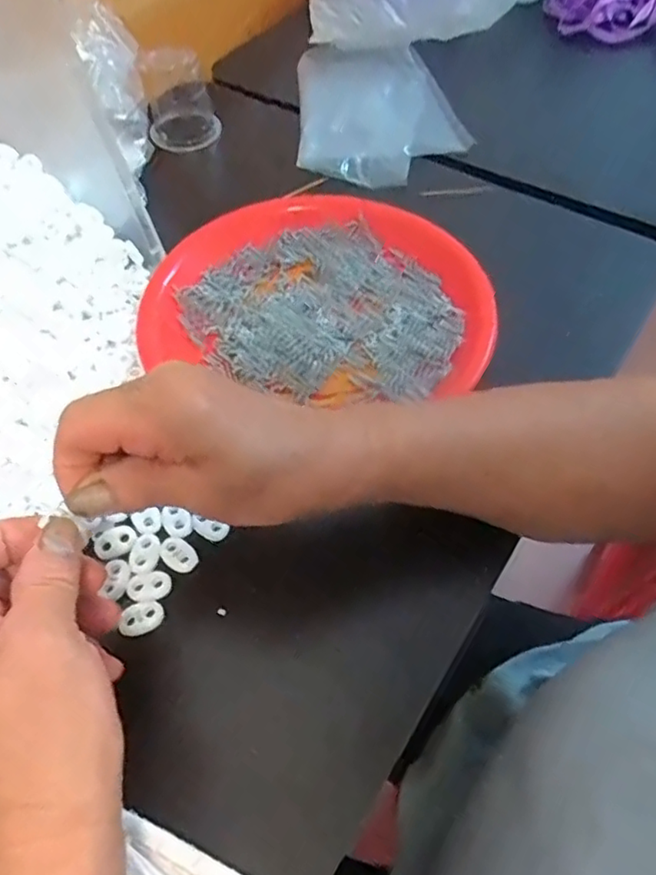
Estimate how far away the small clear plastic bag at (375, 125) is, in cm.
55.9
